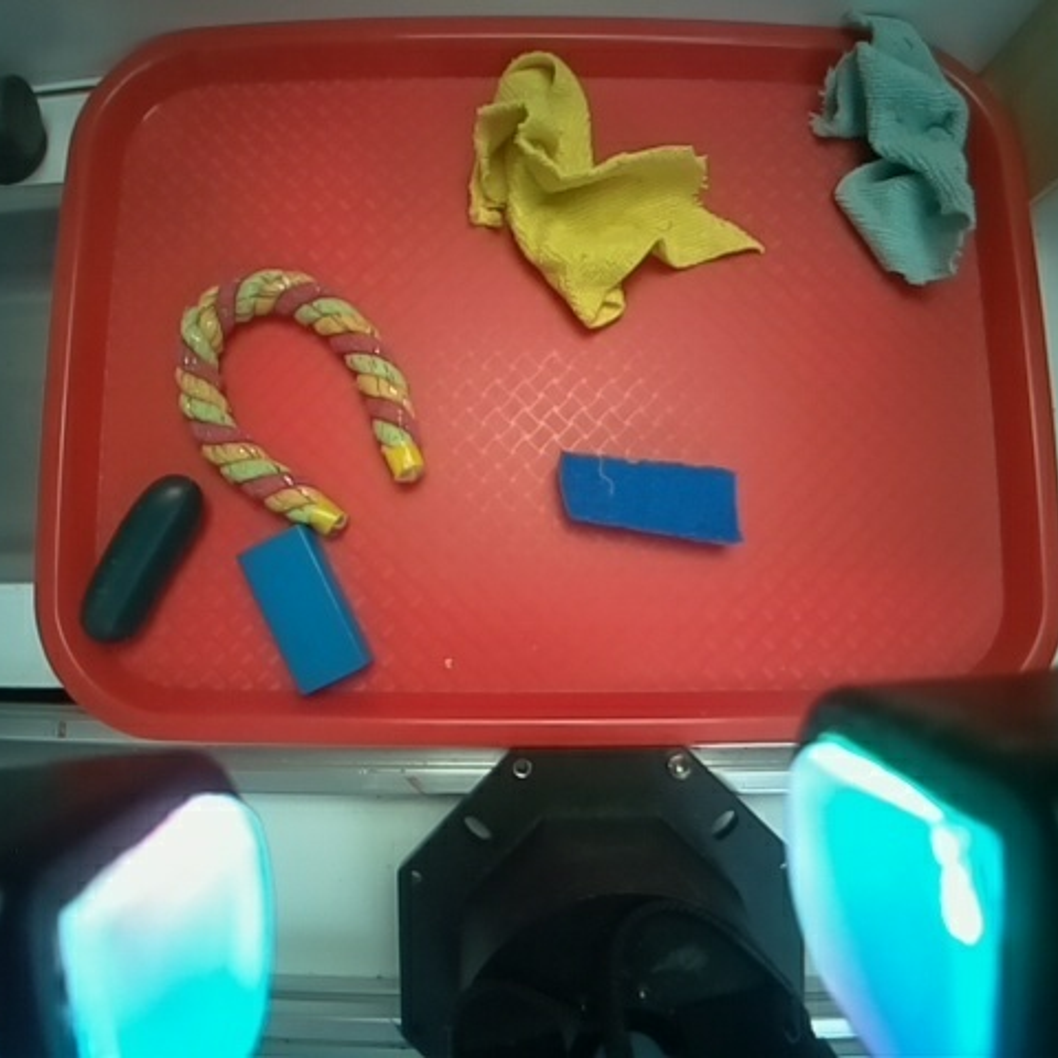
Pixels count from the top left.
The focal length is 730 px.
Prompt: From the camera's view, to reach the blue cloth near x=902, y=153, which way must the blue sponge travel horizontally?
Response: right

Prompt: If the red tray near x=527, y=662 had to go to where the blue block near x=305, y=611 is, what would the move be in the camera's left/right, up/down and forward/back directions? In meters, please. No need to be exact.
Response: left 0.08 m, up 0.02 m, back 0.01 m

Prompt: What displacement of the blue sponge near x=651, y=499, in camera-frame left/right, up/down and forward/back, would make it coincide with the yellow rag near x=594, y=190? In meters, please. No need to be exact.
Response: left 0.02 m, up 0.12 m, forward 0.01 m

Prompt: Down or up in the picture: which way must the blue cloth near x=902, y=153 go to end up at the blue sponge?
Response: down

